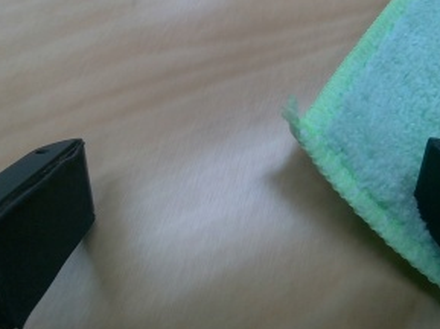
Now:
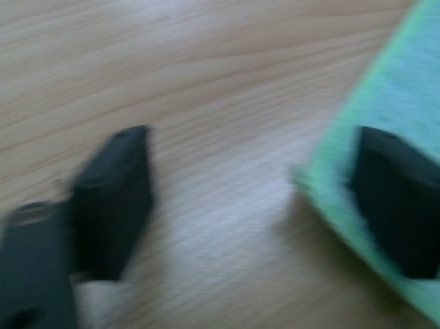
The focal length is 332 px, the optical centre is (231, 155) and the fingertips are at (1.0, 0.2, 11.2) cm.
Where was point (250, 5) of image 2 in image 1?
out of view
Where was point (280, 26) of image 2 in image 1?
[263, 9]
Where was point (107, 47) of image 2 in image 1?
[74, 35]
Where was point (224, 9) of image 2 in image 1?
out of view
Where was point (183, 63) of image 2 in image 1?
[153, 52]
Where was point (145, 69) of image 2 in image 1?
[112, 59]
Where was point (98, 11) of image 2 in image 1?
out of view
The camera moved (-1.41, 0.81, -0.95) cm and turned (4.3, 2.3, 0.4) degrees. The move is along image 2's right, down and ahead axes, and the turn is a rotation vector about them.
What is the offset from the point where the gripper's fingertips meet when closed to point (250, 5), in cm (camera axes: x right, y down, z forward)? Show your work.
Match in image 1: out of view, so can't triangulate
Estimated depth ≈ 14.6 cm
Right of the camera = (x - centre x) * depth / focal length = (250 - 231) * 14.6 / 332 = 0.8 cm
Down from the camera = (y - centre y) * depth / focal length = (5 - 155) * 14.6 / 332 = -6.6 cm
From the fingertips = (right, down, depth) - fingertips = (0.8, -6.6, 14.6) - (1.0, 0.2, 11.2) = (-0.2, -6.8, 3.4) cm
Would closing now pinch that exact spot? no
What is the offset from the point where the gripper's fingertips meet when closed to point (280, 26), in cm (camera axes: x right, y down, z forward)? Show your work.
Match in image 1: (263, 9)
Lens distortion: small
With the camera's turn undone = (263, 9) rotated by (-4.3, -2.3, -0.4) degrees = (248, 38)
Parallax in x = 248 - 280 = -32 px
Pixels from centre = 248 - 231 = 17 px
Depth = (focal length * move right - pixels from centre * move ahead) / parallax = (332 * (-1.41) - 17 * (-0.95)) / (-32) = (-468.12 - (-16.15)) / (-32) = -451.97 / (-32) = 14.1 cm
Right of the camera = (x - centre x) * depth / focal length = (280 - 231) * 14.1 / 332 = 2.1 cm
Down from the camera = (y - centre y) * depth / focal length = (26 - 155) * 14.1 / 332 = -5.5 cm
From the fingertips = (right, down, depth) - fingertips = (2.1, -5.5, 14.1) - (1.0, 0.2, 11.2) = (1.1, -5.7, 2.9) cm
Would closing now pinch that exact spot? no
